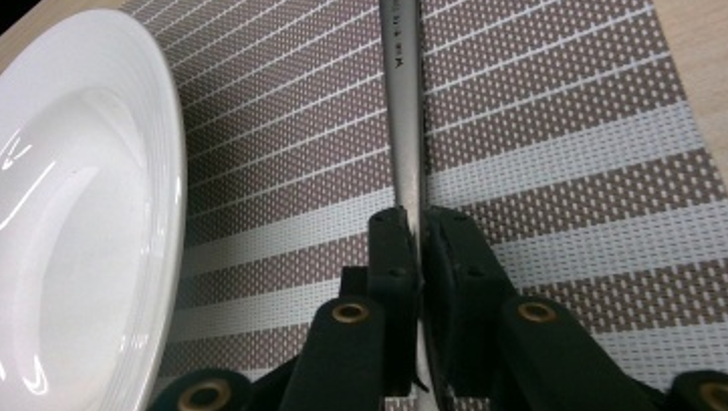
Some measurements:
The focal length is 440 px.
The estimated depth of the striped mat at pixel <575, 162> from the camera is 100 millimetres.
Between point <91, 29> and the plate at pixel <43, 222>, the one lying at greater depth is the plate at pixel <43, 222>.
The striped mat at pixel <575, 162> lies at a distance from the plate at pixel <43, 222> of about 236 millimetres.
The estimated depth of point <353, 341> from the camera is 62 millimetres.
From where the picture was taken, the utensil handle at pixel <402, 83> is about 127 millimetres away.
